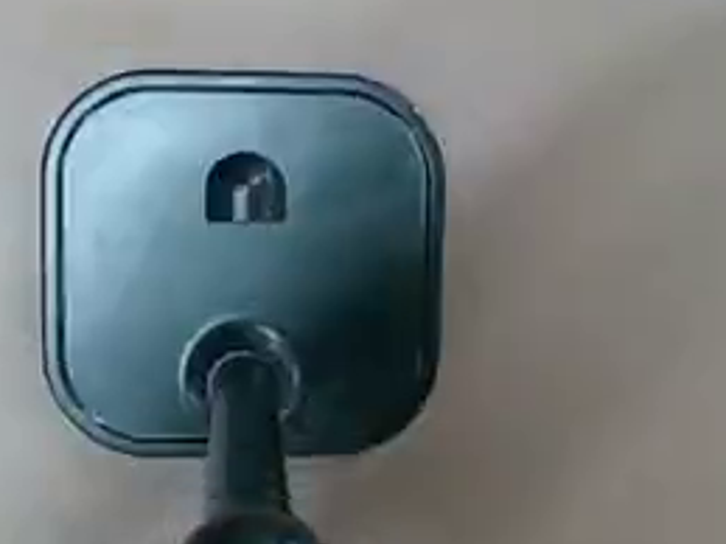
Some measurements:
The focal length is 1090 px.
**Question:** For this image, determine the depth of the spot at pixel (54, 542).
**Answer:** 0.354 m.

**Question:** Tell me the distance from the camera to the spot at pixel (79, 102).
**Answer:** 0.330 m.

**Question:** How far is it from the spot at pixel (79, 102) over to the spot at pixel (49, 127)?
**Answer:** 0.022 m.

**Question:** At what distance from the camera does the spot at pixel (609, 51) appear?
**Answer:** 0.366 m.

